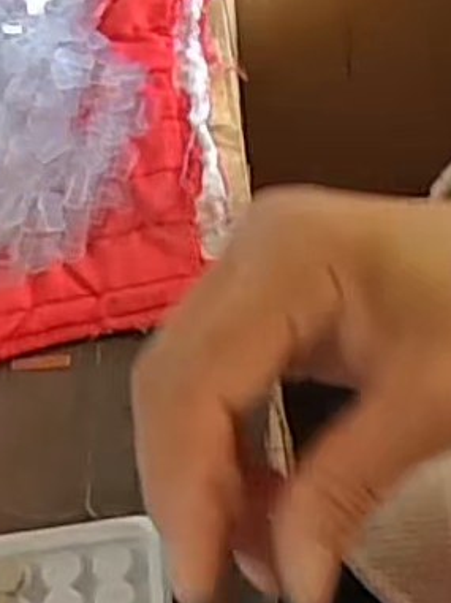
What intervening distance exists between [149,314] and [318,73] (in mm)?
630

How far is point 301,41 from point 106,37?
0.507 metres

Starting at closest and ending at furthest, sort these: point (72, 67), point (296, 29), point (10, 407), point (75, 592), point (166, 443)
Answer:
point (166, 443), point (75, 592), point (10, 407), point (72, 67), point (296, 29)

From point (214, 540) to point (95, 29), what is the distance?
0.301 meters

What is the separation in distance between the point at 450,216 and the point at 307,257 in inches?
1.85

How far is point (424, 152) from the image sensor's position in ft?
3.315

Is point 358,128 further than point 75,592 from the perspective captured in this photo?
Yes

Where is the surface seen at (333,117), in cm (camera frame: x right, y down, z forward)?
(11.3, -19.2, 96.7)

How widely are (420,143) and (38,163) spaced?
0.676 meters

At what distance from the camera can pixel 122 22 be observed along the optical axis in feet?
1.439

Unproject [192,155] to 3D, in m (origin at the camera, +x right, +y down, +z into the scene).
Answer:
(-0.014, -0.062, 0.400)

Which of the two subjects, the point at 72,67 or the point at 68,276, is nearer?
the point at 68,276

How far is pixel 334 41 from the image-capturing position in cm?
91.0

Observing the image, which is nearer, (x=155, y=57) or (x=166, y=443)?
(x=166, y=443)

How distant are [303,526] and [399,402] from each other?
1.39 inches

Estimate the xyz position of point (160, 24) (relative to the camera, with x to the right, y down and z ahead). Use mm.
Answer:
(-30, -130, 437)

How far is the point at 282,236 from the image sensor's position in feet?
0.697

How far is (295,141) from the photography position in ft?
3.206

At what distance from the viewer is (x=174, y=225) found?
0.381 m

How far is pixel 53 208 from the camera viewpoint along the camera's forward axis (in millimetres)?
388

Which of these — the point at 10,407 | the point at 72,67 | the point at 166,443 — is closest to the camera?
the point at 166,443

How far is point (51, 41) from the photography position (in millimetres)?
430

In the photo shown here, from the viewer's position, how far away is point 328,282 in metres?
0.206
